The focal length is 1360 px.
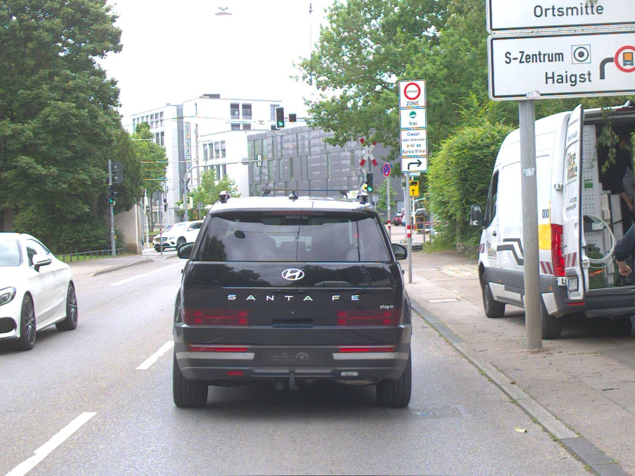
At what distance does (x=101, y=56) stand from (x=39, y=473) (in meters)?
43.7

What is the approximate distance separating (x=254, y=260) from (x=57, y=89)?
41727 millimetres

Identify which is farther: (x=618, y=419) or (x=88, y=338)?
(x=88, y=338)

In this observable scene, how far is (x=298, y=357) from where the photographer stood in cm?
985

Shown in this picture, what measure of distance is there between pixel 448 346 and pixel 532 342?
47.6 inches

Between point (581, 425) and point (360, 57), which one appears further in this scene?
point (360, 57)

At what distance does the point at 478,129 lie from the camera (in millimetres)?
45371

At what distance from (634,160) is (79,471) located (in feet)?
31.3

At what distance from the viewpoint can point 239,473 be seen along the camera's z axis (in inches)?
328

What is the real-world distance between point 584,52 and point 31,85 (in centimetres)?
3915

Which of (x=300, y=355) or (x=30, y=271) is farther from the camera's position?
(x=30, y=271)

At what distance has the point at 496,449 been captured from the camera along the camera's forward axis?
9.28 m

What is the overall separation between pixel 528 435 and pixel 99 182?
43179mm

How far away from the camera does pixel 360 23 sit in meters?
53.3

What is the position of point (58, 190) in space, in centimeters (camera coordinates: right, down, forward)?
(-1006, -184, 5288)

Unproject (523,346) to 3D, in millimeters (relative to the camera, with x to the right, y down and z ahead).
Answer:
(2345, 1235, 15494)

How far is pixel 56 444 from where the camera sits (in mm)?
9304

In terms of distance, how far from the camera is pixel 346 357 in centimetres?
964

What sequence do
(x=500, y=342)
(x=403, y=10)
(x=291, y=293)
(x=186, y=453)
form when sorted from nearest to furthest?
(x=186, y=453), (x=291, y=293), (x=500, y=342), (x=403, y=10)

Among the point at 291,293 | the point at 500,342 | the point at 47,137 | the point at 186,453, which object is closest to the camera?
the point at 186,453

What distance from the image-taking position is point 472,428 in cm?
1016

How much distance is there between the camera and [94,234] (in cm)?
6369

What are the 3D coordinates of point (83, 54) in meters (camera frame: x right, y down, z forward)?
(-8.74, -6.81, 50.87)
